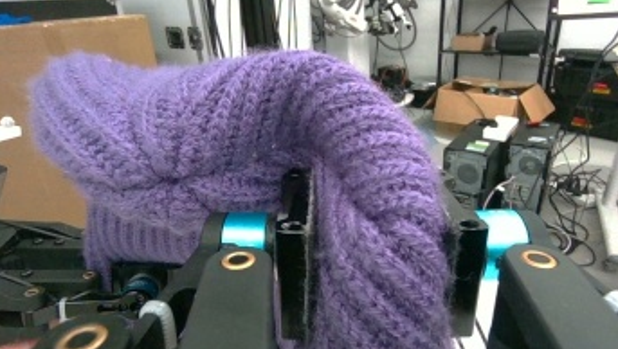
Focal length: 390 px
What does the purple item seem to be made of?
It seems to be made of knitted yarn.
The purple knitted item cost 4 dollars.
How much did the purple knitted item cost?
It cost 4 dollars.
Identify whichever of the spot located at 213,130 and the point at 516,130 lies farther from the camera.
point at 516,130
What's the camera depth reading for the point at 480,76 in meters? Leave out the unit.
3.08
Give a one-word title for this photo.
Robotics
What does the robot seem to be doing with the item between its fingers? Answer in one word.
Gripping
